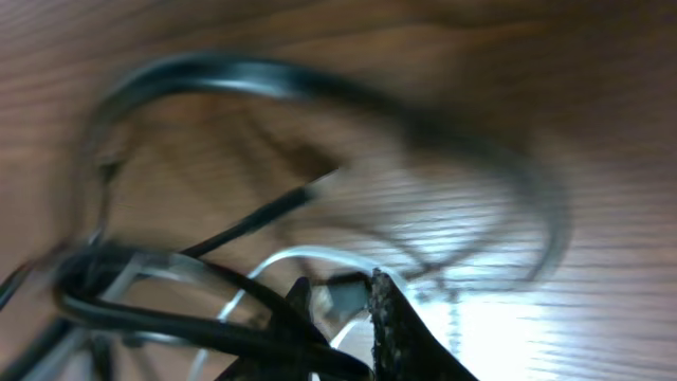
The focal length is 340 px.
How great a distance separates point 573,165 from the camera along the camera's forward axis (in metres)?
0.11

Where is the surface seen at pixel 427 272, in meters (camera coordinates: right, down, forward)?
(0.038, 0.035, 0.142)

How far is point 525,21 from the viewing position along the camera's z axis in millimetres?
110

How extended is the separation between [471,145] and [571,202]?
0.125 ft

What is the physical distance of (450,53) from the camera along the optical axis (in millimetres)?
121

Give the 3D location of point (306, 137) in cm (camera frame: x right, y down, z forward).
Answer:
(-1.3, -2.3, 15.2)

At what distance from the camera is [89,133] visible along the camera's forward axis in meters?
0.21

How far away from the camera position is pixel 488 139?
0.12 meters

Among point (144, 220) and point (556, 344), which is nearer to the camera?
point (556, 344)

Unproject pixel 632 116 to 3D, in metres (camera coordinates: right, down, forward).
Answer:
(0.091, -0.022, 0.104)

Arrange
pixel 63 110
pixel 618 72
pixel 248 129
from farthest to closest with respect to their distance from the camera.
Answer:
pixel 63 110, pixel 248 129, pixel 618 72

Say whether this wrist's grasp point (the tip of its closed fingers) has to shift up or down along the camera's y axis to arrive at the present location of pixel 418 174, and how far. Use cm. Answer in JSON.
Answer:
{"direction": "up", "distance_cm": 4.1}

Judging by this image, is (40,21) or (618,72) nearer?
(618,72)

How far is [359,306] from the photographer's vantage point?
158 mm

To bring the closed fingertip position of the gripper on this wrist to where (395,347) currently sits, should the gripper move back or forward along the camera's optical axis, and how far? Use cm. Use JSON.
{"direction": "back", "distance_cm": 2.8}

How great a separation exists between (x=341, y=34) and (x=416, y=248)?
0.300ft

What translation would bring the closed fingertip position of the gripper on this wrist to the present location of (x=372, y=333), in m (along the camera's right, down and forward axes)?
(0.017, 0.032, 0.063)

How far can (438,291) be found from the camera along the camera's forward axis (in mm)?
142

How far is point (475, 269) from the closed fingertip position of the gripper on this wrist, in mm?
67

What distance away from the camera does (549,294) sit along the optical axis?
4.91 inches

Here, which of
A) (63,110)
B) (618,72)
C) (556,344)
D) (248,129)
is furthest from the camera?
(63,110)

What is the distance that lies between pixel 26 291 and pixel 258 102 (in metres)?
0.29

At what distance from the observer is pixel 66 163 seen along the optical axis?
230mm

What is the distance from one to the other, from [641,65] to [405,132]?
73mm

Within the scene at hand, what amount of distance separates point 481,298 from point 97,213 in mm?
236

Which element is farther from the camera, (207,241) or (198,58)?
(207,241)
